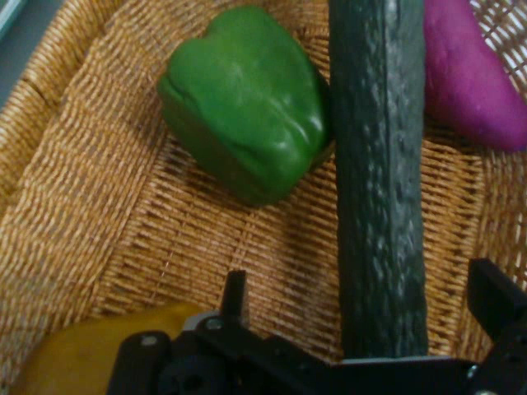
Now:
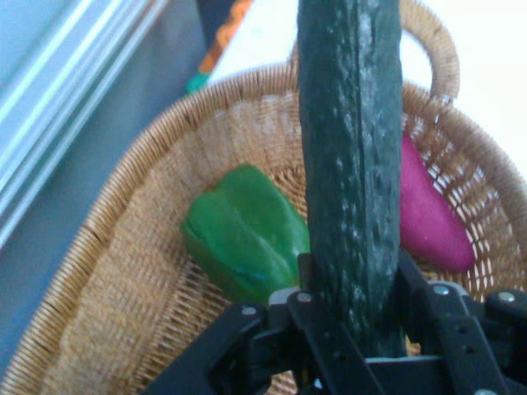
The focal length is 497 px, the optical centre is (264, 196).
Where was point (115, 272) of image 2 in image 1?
[71, 151]
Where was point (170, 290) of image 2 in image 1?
[144, 177]
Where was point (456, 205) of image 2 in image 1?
[515, 67]
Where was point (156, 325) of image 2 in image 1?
[127, 220]
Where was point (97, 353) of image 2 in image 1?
[49, 254]
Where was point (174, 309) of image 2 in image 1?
[151, 201]
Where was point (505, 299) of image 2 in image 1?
out of view
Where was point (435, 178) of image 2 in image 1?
[488, 32]
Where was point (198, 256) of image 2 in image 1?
[183, 128]
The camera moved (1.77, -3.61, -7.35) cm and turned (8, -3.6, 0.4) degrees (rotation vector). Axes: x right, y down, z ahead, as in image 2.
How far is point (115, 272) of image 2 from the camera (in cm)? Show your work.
In image 1: (71, 151)
Lens distortion: small
Corrected for the turn = (71, 151) rotated by (-8, 3.6, -0.4) degrees = (107, 222)
Disparity in y = 222 − 272 = -50 px
Pixels from centre = 222 − 196 = 26 px
Depth = (focal length × move down − pixels from centre × move ahead) / disparity = (497 × (-3.61) − 26 × (-7.35)) / (-50) = (-1794.17 − (-191.1)) / (-50) = -1603.07 / (-50) = 32.1 cm
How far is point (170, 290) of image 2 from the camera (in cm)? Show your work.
In image 1: (144, 177)
Lens distortion: small
Corrected for the turn = (144, 177) rotated by (-8, 3.6, -0.4) degrees = (176, 247)
Disparity in y = 247 − 290 = -43 px
Pixels from centre = 247 − 196 = 51 px
Depth = (focal length × move down − pixels from centre × move ahead) / disparity = (497 × (-3.61) − 51 × (-7.35)) / (-43) = (-1794.17 − (-374.85)) / (-43) = -1419.32 / (-43) = 33.0 cm
